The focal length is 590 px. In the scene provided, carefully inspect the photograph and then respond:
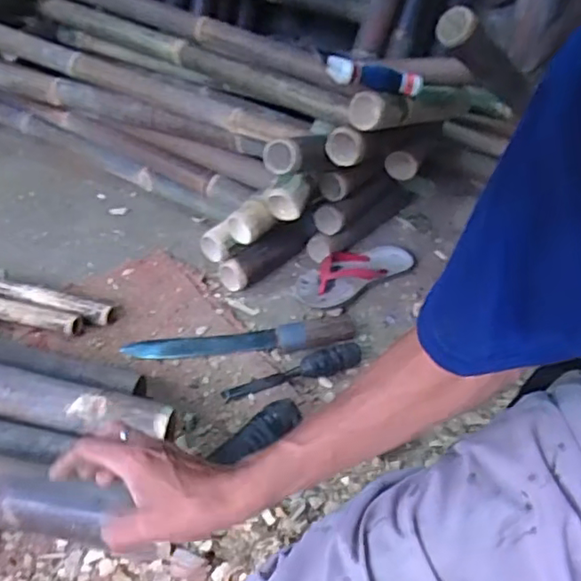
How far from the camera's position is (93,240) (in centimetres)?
100.7

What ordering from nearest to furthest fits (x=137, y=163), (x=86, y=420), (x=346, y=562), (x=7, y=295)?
(x=346, y=562) → (x=86, y=420) → (x=7, y=295) → (x=137, y=163)

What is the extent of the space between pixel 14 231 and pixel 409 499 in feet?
2.665

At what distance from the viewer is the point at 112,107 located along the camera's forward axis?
40.41 inches

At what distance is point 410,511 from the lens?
46.1 cm

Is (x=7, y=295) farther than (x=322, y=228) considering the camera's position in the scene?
No

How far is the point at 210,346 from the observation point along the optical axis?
0.818 meters

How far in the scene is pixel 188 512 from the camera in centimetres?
40.1

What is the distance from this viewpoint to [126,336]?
842mm

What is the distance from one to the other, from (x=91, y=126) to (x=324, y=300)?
0.587 meters

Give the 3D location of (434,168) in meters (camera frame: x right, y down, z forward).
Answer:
(0.273, -0.231, 1.126)

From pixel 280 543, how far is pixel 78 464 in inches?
10.86

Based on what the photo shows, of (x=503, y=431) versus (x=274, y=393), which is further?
(x=274, y=393)

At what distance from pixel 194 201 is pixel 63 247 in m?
0.234

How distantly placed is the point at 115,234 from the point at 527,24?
0.902 m

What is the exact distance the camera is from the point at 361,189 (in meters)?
0.952

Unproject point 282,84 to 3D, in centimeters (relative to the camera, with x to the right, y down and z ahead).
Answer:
(-1.2, -32.6, 94.2)

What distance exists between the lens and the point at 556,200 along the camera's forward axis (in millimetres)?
216

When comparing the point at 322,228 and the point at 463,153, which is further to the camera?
the point at 463,153

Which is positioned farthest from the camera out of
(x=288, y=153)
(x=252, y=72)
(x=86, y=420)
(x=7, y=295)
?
(x=252, y=72)

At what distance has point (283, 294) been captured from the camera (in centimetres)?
93.7

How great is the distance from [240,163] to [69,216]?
32.7 cm

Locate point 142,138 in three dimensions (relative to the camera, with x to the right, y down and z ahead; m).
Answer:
(-0.263, -0.271, 1.057)
